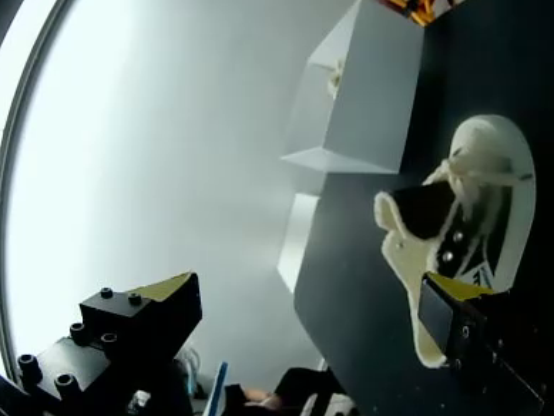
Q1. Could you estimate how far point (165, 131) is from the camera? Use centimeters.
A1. 152.7

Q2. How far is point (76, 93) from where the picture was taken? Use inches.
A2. 55.4

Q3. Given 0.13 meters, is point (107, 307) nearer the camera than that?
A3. yep

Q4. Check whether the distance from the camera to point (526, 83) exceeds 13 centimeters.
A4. yep

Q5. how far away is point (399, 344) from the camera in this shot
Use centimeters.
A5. 35.6

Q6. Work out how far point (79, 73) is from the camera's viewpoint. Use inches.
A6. 54.8

